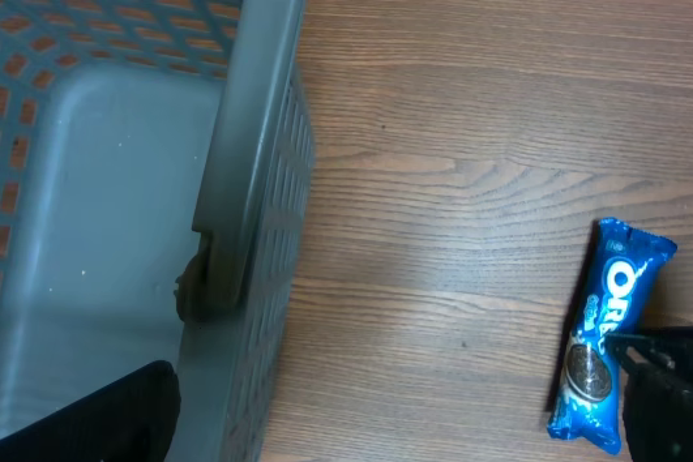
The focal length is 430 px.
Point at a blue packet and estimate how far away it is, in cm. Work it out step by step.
Location: (633, 252)
Opposite edges: (582, 434), (639, 231)
Size in pixels = sqrt((639 - 582)**2 + (434 - 231)**2) = 211 px
Physical size ~ 18.3 cm
Distance = focal length * physical size / size in pixels = 430 * 18.3 / 211 = 37.3 cm
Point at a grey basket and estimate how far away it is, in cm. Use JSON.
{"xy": [142, 122], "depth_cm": 38.8}
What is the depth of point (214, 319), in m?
0.15
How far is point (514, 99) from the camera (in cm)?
40.0
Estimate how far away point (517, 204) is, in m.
0.40
